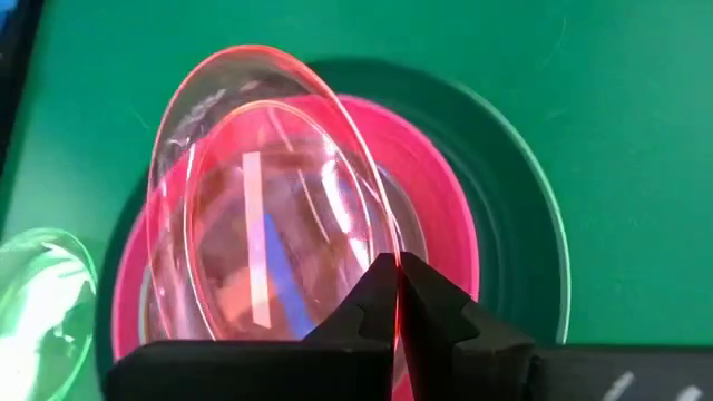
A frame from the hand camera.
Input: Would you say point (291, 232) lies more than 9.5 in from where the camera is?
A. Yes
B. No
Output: B.
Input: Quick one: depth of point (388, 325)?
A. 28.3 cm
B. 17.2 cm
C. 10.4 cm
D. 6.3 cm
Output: D.
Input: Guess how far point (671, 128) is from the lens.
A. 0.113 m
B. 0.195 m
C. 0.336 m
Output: B.
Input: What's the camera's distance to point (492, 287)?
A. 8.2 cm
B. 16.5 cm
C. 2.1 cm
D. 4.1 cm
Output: B.
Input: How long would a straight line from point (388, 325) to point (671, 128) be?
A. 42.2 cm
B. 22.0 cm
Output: B.
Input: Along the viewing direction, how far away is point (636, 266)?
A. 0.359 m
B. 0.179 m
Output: B.
